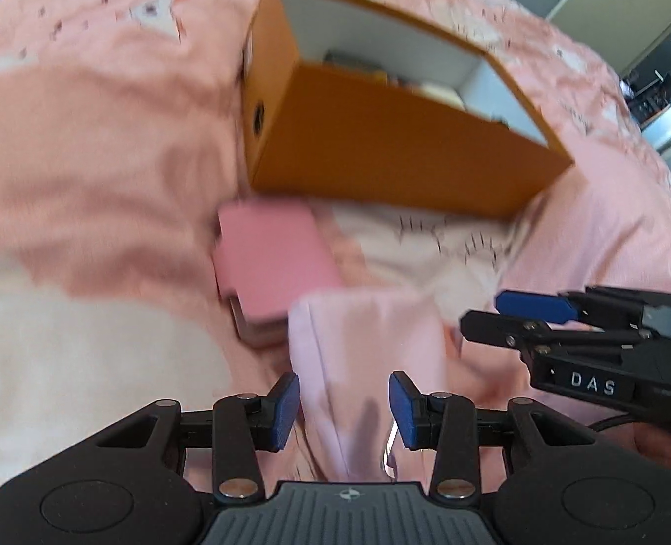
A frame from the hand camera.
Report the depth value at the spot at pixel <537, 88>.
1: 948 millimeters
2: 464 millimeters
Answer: 2
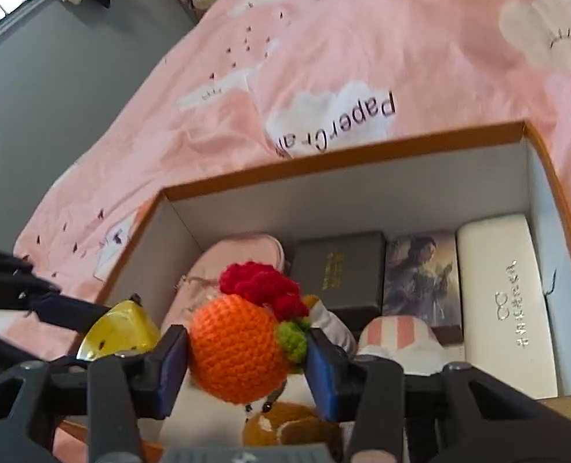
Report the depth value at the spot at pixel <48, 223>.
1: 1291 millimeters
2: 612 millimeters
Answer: 2
